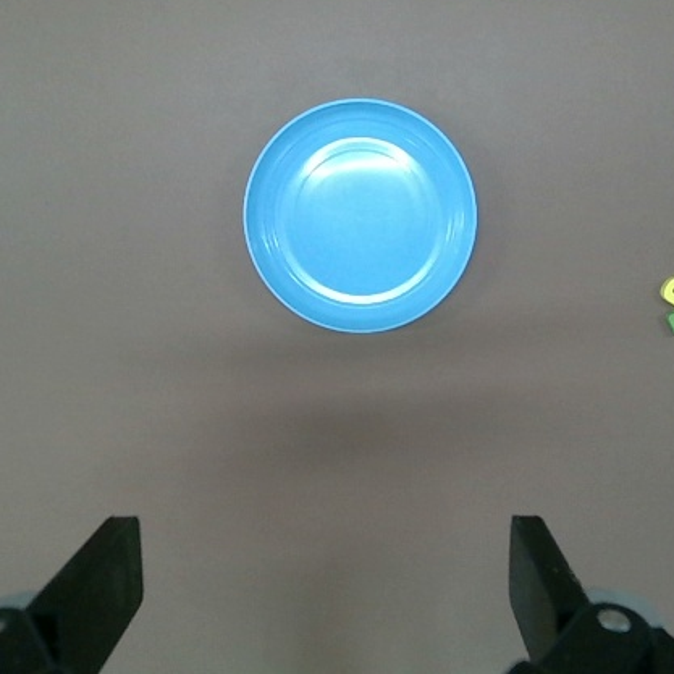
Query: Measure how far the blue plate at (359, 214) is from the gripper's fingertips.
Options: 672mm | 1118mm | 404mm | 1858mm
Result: 404mm
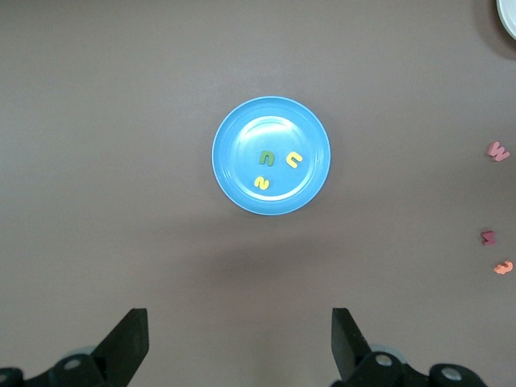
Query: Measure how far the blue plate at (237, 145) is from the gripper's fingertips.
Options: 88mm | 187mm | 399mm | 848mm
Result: 399mm
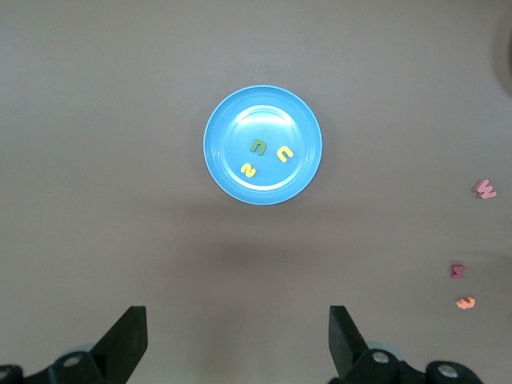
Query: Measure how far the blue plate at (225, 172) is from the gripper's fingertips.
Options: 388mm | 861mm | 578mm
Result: 388mm
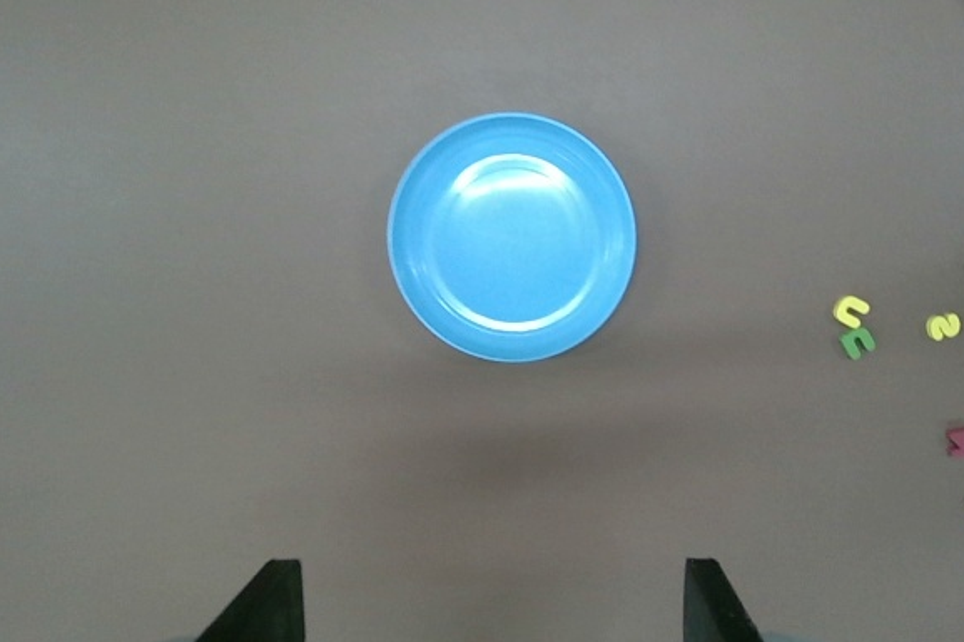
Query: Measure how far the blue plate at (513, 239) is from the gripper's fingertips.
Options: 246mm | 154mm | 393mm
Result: 393mm
